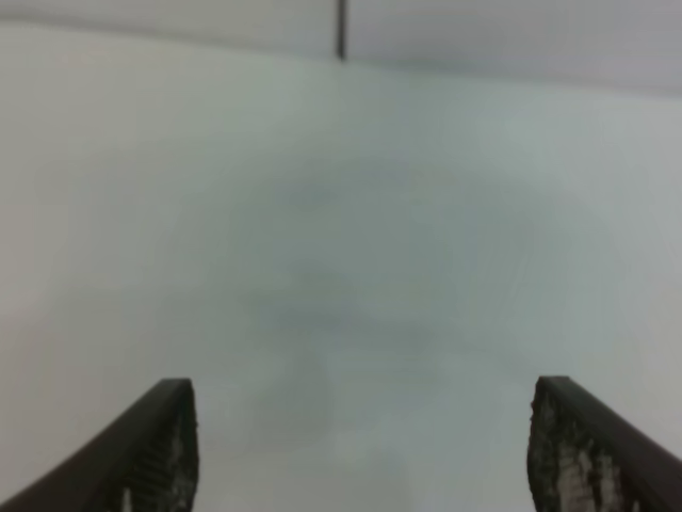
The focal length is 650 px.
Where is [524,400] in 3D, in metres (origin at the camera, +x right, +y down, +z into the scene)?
(0.071, 0.056, 0.257)

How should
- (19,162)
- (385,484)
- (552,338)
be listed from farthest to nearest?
(19,162)
(552,338)
(385,484)

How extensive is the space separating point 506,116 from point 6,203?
0.242 metres

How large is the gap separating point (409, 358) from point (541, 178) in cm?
11.4

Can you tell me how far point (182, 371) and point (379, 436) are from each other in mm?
82

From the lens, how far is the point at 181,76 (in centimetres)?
34.1

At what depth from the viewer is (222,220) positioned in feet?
0.971

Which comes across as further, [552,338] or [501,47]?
[501,47]

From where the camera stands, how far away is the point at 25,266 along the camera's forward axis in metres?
0.282

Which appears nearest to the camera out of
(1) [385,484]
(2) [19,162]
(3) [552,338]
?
(1) [385,484]

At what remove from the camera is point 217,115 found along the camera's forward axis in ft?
1.074

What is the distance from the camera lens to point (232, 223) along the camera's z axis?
0.295 m

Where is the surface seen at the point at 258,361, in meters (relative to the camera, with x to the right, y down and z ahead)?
(-0.034, 0.042, 0.262)

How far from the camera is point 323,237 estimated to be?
292 millimetres

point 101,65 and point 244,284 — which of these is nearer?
point 244,284

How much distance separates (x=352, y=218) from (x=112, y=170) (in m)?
0.116

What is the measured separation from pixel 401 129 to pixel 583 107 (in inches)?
3.74

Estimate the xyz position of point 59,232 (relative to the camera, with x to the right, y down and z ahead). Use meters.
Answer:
(-0.126, -0.011, 0.291)

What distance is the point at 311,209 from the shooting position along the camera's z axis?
0.984 feet

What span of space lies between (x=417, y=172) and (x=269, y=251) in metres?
0.082

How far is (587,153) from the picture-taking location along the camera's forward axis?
1.050 feet

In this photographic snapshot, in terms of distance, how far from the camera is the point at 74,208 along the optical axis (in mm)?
297

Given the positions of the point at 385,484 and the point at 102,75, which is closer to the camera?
the point at 385,484
